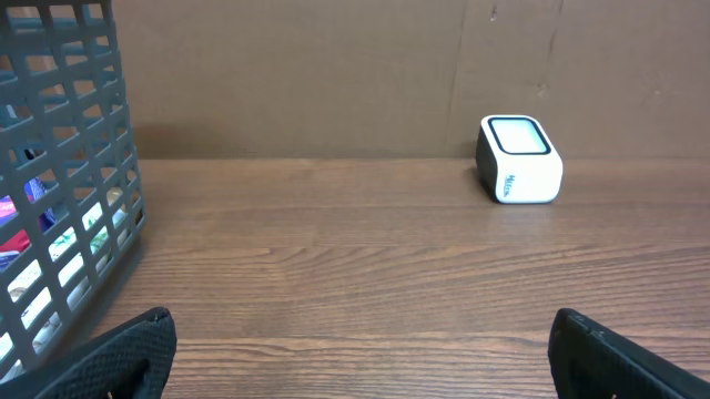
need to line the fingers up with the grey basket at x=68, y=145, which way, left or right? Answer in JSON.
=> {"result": "left"}
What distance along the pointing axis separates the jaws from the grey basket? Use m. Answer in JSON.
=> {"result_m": 0.186}
